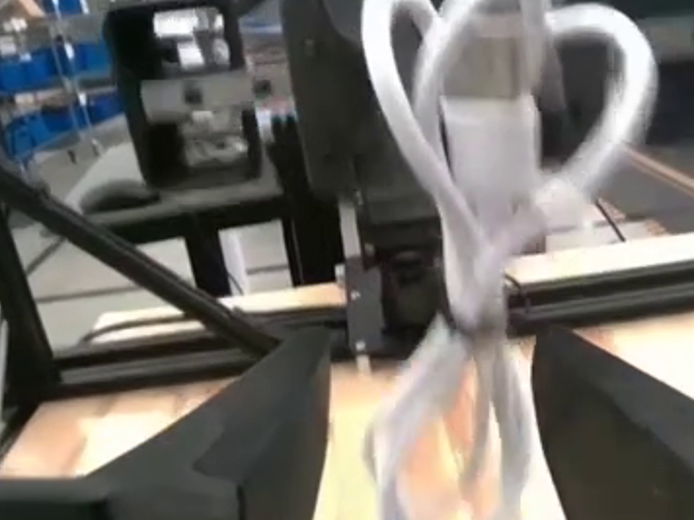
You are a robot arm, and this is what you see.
1. Estimate how far from the lens pixel 34,45 is.
473.4 cm
2. Give me the range from the camera to pixel 277,328.
63.9 cm
3. distance pixel 308,308 and pixel 211,45
53.6 cm
4. Is pixel 626,456 farther from the camera than pixel 211,45? (yes/no)
no
5. From where this photo was taken, how far away is pixel 4,47?
469.4 cm
6. What is the true 3D distance from pixel 4,47 to pixel 24,351?
496.0 cm
